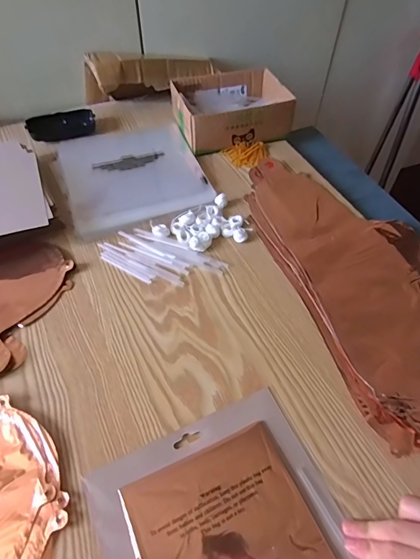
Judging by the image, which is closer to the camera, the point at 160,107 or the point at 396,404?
the point at 396,404

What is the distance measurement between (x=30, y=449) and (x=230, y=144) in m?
0.517

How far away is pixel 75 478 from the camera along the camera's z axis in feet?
1.173

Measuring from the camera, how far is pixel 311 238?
53.3 cm

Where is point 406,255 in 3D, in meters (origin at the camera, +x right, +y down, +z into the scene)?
(0.275, -0.034, 0.533)

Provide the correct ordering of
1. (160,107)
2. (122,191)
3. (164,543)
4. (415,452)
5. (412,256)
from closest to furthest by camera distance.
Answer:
(164,543) → (415,452) → (412,256) → (122,191) → (160,107)

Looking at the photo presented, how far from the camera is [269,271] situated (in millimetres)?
503

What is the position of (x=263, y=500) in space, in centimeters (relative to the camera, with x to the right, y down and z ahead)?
(4.7, 19.3, 34.4)

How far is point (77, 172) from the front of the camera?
0.607m

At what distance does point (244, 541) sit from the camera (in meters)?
0.326

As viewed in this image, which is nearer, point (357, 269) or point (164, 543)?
point (164, 543)

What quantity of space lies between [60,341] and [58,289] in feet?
0.231

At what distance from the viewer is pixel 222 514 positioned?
33.6cm

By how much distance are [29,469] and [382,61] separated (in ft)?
4.009

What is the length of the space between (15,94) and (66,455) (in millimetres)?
622

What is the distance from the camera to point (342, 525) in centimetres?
33.6

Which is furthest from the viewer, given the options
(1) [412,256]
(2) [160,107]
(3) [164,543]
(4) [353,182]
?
(2) [160,107]

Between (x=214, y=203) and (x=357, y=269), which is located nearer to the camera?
(x=357, y=269)

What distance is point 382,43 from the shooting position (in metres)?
1.016

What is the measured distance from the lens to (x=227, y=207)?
1.900ft

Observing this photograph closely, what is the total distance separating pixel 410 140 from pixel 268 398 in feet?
4.434

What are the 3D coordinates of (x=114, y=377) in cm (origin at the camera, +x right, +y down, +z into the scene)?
(-10.2, 10.4, 41.9)

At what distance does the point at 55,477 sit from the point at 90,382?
92 millimetres
